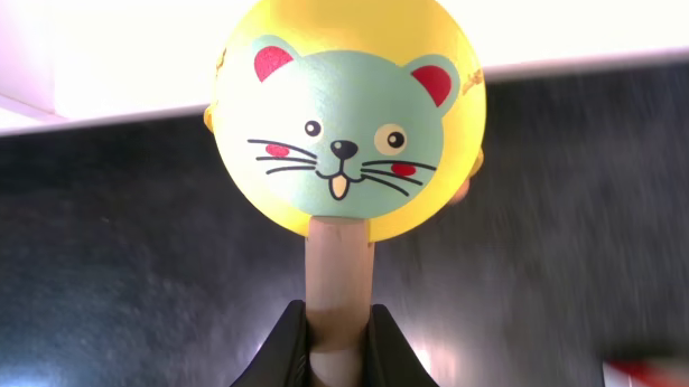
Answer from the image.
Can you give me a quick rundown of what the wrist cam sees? The gripper's dark fingers are at the bottom, around the handle of a round yellow toy with a cartoon animal face. Behind it is a dark surface with a bright white area along the top. A blurry red and white object is partly visible in the bottom right corner.
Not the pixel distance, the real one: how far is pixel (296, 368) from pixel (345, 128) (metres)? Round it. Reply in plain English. Around 0.05 m.
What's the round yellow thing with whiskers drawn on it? It's a toy with a cartoon animal face on a wooden-looking handle, likely a hand drum or rattle.
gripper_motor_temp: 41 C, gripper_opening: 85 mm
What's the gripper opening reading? The gripper opening reads 85 mm.
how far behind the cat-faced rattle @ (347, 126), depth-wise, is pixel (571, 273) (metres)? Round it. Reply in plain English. by 0.18 m
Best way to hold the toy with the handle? Grip it by the handle with light, steady force and keep the fingers off the printed face.
